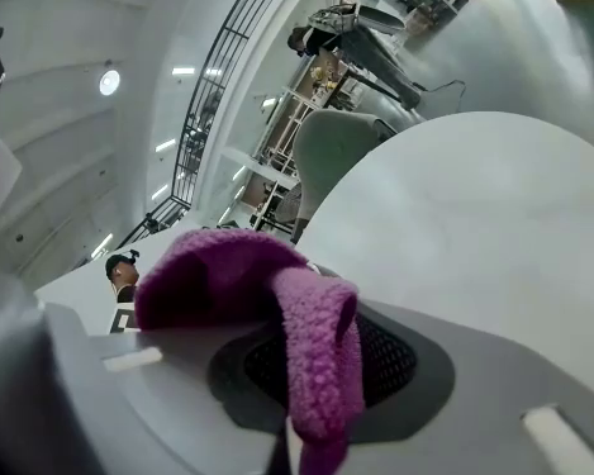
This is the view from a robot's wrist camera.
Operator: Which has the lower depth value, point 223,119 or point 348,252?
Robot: point 348,252
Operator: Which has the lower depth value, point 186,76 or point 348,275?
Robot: point 348,275
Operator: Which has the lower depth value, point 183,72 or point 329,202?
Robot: point 329,202
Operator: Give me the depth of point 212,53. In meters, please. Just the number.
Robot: 3.16
